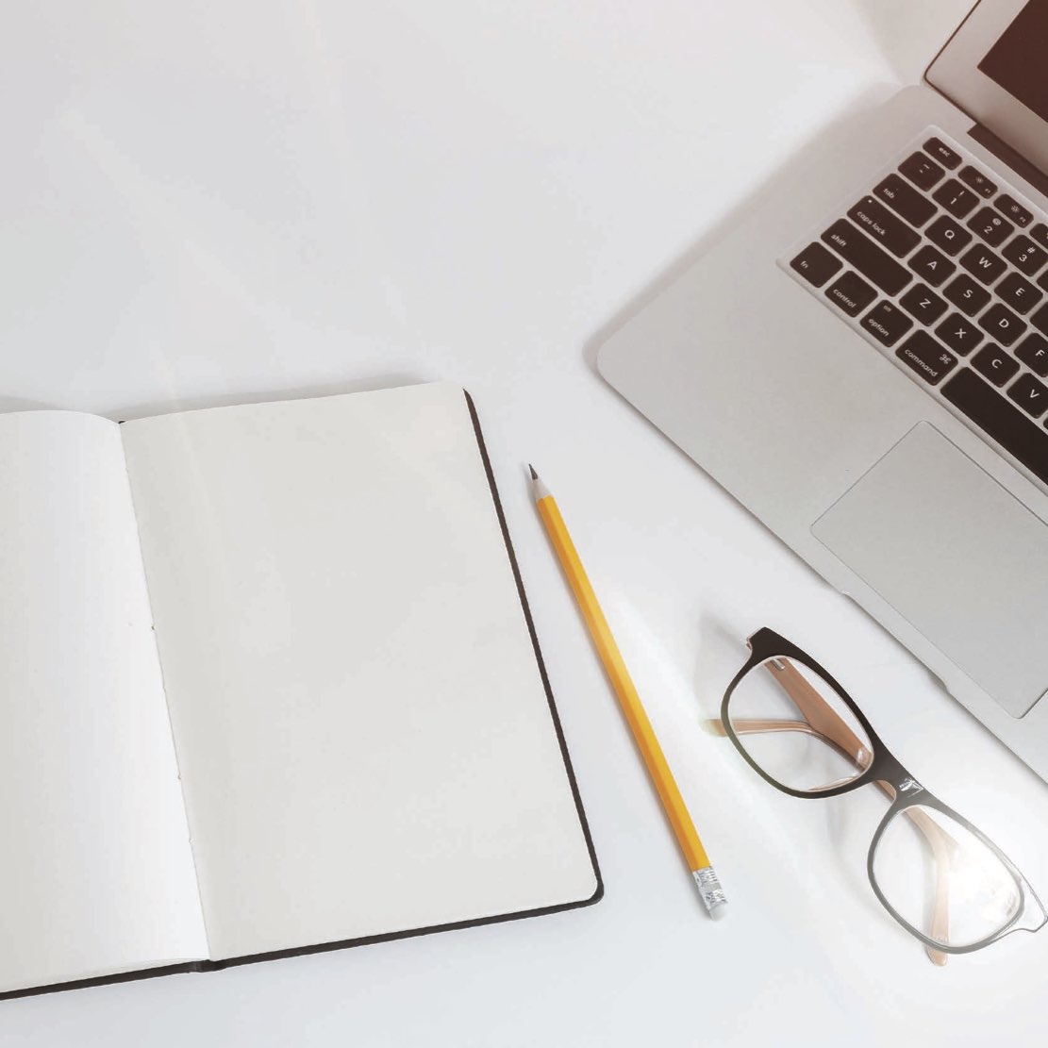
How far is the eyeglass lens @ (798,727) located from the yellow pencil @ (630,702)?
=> approx 0.068 metres
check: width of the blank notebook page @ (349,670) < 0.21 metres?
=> yes
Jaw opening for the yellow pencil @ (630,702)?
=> Somewhere near 0.007 metres.
